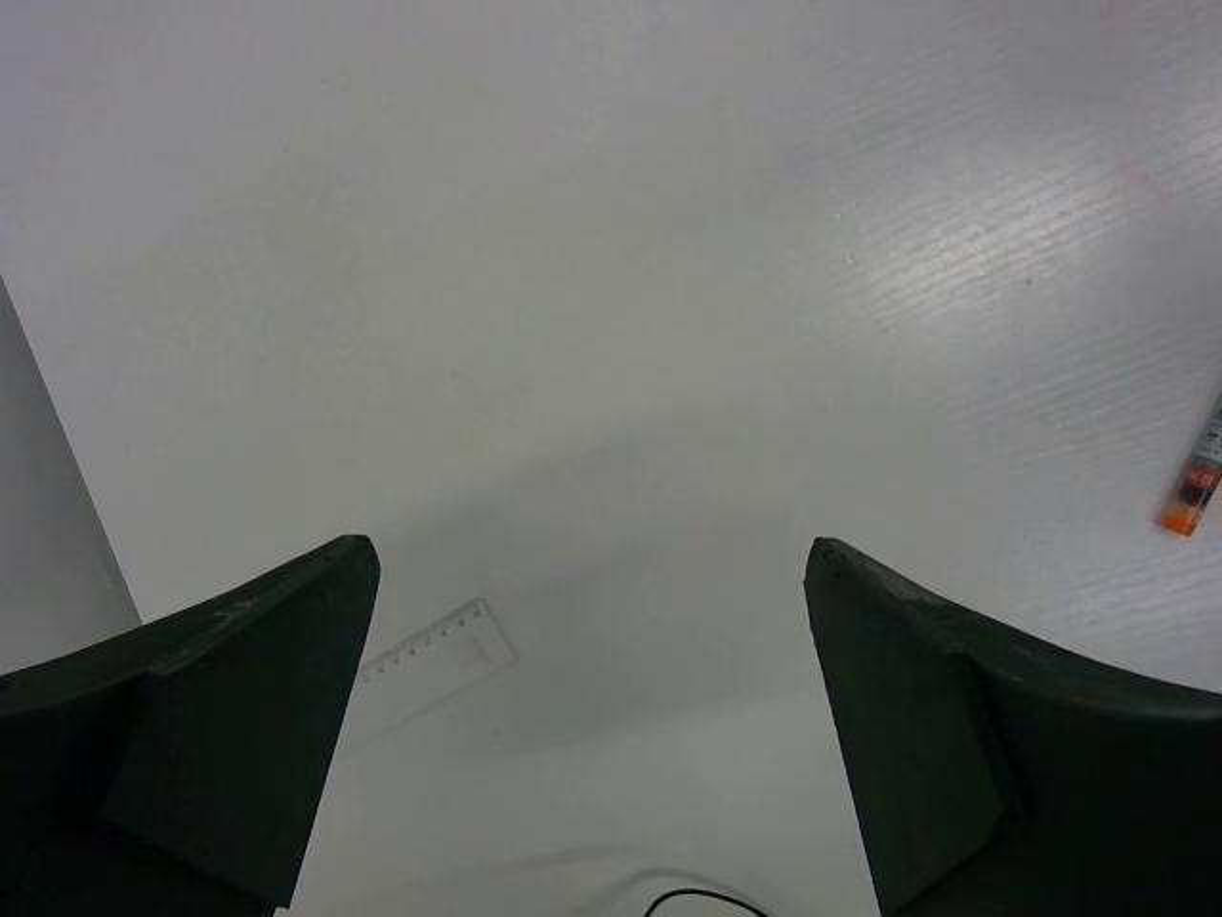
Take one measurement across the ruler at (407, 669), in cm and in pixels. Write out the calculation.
Physical size: about 3.3 cm
Edge pixels: (394, 646), (429, 708)
Apparent size = sqrt((429 - 394)^2 + (708 - 646)^2) = 71 px
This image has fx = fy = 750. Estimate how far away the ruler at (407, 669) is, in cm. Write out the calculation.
Depth = focal length * physical size / apparent size = 750 * 3.3 / 71 = 34.9 cm
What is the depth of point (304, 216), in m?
0.336
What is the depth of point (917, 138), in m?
0.272
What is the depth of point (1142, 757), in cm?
5.4
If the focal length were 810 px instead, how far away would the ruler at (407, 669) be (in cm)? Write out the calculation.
Depth = focal length * physical size / apparent size = 810 * 3.3 / 71 = 37.6 cm
